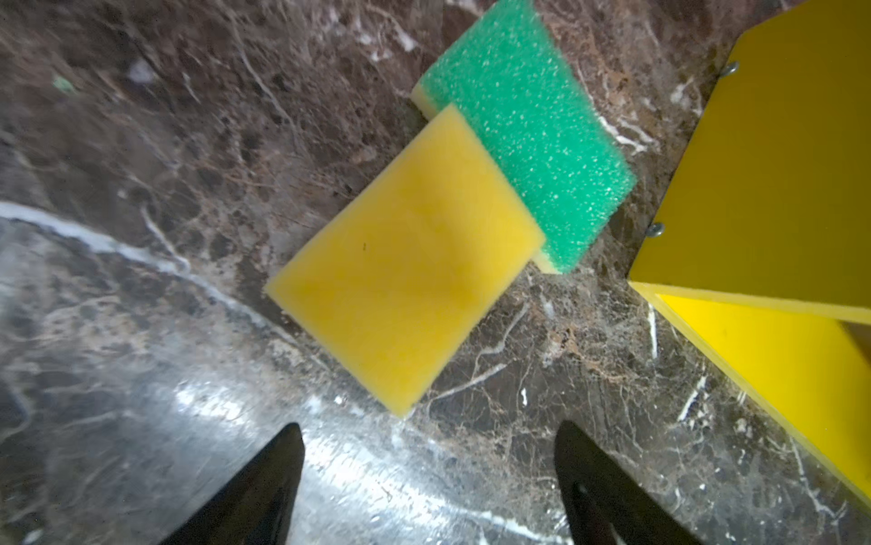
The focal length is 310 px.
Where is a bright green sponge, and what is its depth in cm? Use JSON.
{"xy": [503, 72], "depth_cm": 14.2}
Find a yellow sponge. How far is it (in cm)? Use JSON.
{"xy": [394, 280], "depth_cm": 11.8}
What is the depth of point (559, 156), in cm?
15.4
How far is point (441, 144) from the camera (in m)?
0.12
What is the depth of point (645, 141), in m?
0.20
